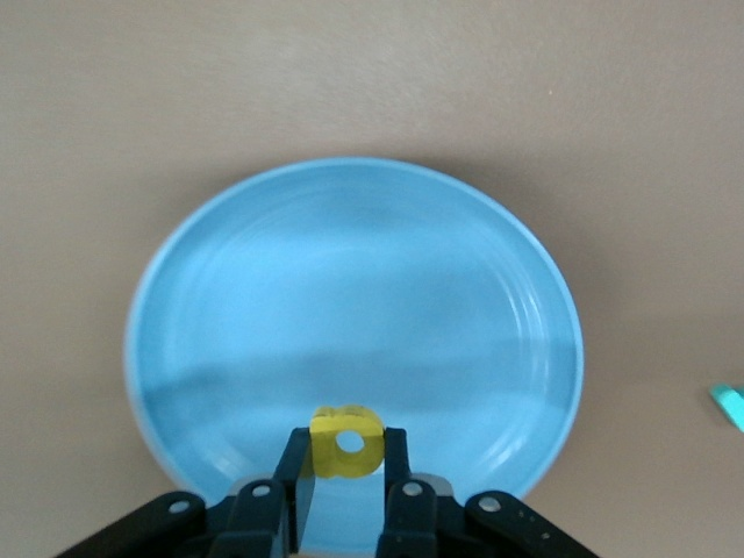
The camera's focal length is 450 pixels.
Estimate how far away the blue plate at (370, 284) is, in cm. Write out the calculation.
Real size: about 19.0 cm
Edges: (128, 331), (579, 329)
Size in the image = sqrt((579 - 128)^2 + (331 - 329)^2) = 451 px
Distance = focal length * real size / size in the image = 450 * 19.0 / 451 = 19.0 cm
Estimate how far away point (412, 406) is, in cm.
22.2
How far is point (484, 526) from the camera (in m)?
0.102
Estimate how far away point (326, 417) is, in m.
0.152
